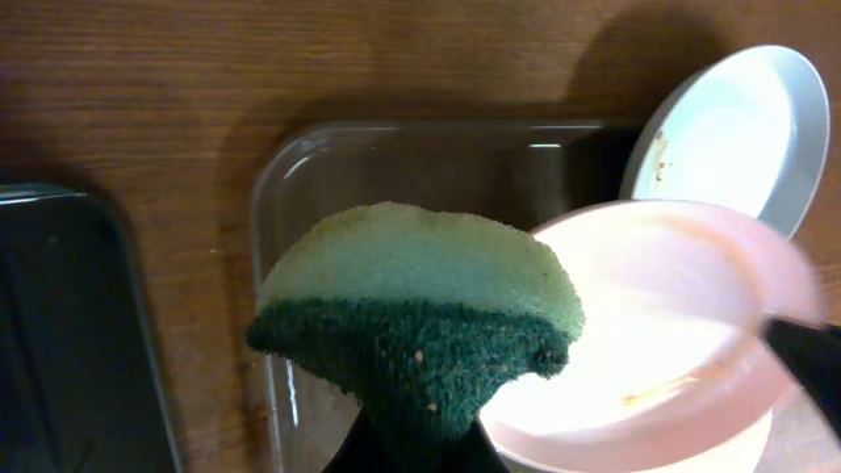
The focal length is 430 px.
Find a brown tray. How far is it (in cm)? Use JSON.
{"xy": [393, 145], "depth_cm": 23.9}
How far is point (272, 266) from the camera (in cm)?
22.9
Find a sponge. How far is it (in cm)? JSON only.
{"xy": [421, 302], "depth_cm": 7.0}
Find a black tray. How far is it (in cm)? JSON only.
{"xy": [66, 343], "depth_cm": 20.3}
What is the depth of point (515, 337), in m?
0.072
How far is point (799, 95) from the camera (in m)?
0.305
